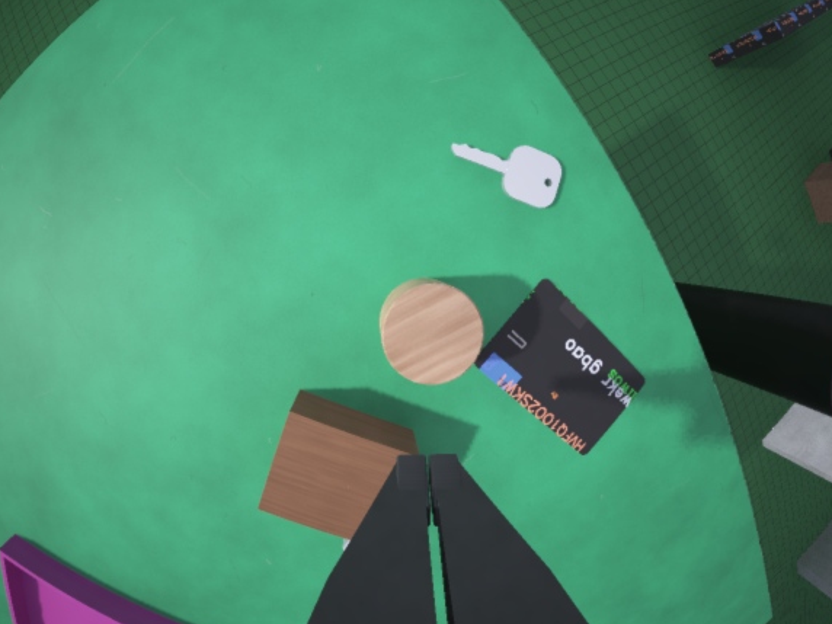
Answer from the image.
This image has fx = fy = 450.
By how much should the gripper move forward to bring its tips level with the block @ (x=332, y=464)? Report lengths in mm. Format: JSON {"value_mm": 38}
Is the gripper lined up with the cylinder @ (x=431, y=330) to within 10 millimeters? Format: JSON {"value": false}
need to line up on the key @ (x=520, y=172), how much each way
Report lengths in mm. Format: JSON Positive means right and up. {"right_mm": 47, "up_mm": 93}
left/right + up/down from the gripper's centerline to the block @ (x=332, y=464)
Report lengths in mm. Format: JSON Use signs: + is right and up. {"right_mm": -37, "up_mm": -26}
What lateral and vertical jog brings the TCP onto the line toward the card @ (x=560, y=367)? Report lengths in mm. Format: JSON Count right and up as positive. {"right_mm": 70, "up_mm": 0}
